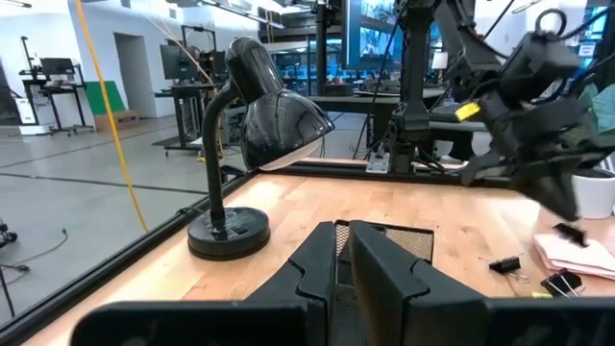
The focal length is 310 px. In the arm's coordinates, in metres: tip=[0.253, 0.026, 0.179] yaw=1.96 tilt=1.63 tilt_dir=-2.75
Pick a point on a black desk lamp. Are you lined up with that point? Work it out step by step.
Black desk lamp: pixel (286, 124)
Going straight down, the gripper lands: below the image
Error right in the image ≈ -0.038 m
Error up in the image ≈ 0.260 m
Image right, in the arm's axes = (cos(yaw), sin(yaw)) = (cos(1.96), sin(1.96)) = (-0.379, 0.925)
Image up, in the arm's axes = (-sin(yaw), cos(yaw)) = (-0.925, -0.379)
Move = error right × image right + error up × image up = -0.038 × (-0.379, 0.925) + 0.260 × (-0.925, -0.379) = (-0.226, -0.134) m
Goal = tip + move = (0.253, 0.026) + (-0.226, -0.134) = (0.027, -0.108) m
Distance to move = √((-0.226)² + (-0.134)²) = 0.263 m
Lined up (within 0.02 m)? 0.263 ≥ 0.02, so no
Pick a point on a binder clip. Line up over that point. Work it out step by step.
Binder clip: pixel (562, 283)
Going straight down, the gripper lands: below the image
Error right in the image ≈ 0.275 m
Error up in the image ≈ 0.204 m
Image right, in the arm's axes = (cos(yaw), sin(yaw)) = (cos(1.96), sin(1.96)) = (-0.379, 0.925)
Image up, in the arm's axes = (-sin(yaw), cos(yaw)) = (-0.925, -0.379)
Move = error right × image right + error up × image up = 0.275 × (-0.379, 0.925) + 0.204 × (-0.925, -0.379) = (-0.293, 0.177) m
Goal = tip + move = (0.253, 0.026) + (-0.293, 0.177) = (-0.040, 0.203) m
Distance to move = √((-0.293)² + 0.177²) = 0.342 m
Lined up already (within 0.02 m)? 0.342 ≥ 0.02, so no
